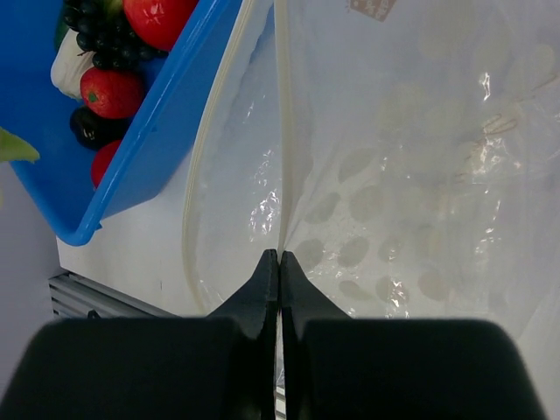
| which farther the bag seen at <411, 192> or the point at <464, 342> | bag seen at <411, 192> |
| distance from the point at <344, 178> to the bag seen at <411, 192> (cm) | 6.8 |
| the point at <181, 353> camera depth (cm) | 3.2 |
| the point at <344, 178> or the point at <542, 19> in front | point at <542, 19> |
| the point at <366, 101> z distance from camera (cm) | 33.9 |
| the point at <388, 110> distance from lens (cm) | 33.2 |
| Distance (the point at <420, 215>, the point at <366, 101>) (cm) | 12.5 |
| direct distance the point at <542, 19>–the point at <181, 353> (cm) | 32.5 |
